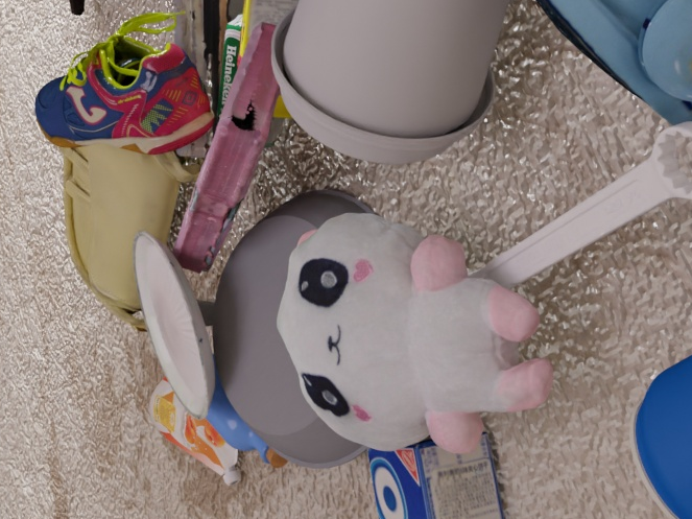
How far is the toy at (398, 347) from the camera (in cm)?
54.3
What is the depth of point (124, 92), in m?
0.77
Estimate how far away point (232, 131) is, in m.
0.66
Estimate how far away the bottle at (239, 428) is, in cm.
79.7
